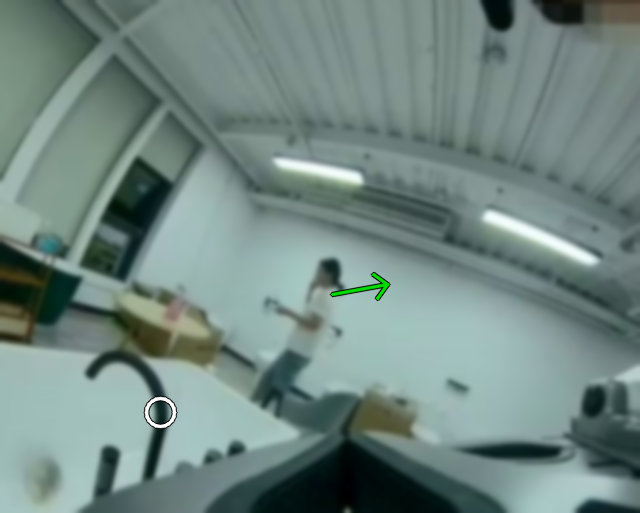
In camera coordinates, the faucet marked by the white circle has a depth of 37 cm.
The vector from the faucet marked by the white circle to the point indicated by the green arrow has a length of 334 cm.
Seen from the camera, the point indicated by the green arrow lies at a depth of 347 cm.
